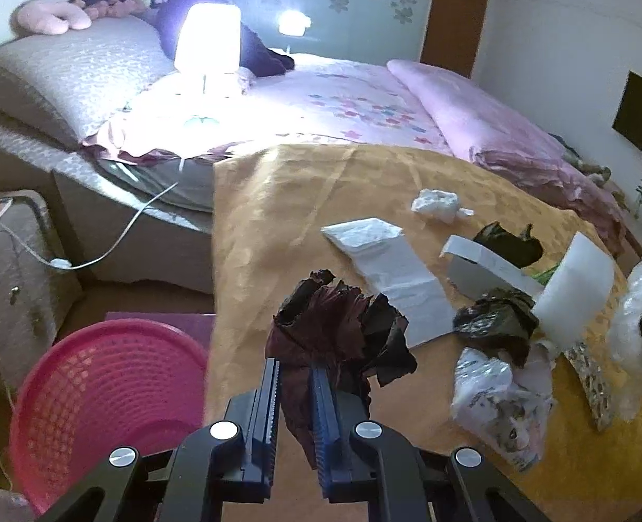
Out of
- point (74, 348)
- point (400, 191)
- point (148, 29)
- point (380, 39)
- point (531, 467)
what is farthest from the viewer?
point (380, 39)

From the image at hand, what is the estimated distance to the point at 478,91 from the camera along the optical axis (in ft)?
4.893

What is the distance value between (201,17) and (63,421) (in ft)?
2.738

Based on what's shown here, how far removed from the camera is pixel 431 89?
1.214 meters

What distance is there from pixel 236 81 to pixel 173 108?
0.285 m

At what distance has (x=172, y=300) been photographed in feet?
2.990

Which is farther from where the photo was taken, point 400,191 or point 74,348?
point 400,191

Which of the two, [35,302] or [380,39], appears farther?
[380,39]

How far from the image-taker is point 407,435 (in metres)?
0.167

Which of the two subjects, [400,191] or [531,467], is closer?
[531,467]

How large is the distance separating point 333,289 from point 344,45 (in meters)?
3.654

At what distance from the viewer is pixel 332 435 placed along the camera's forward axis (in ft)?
0.244

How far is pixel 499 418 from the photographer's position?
0.502 ft

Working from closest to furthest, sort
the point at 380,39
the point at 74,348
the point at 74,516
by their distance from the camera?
the point at 74,516, the point at 74,348, the point at 380,39

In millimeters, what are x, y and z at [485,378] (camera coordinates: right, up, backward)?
(101, -67, -169)

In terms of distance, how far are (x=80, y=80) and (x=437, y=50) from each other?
3.617 metres

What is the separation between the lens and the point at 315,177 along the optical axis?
349 millimetres

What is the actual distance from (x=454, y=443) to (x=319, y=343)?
12.2cm

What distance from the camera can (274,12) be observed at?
2.295 m

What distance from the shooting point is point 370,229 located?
27.8cm

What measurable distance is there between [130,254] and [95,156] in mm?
305

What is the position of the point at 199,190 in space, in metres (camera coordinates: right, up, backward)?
(-0.300, 0.183, -0.761)

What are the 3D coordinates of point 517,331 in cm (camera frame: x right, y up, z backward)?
(13.0, -4.2, -18.1)
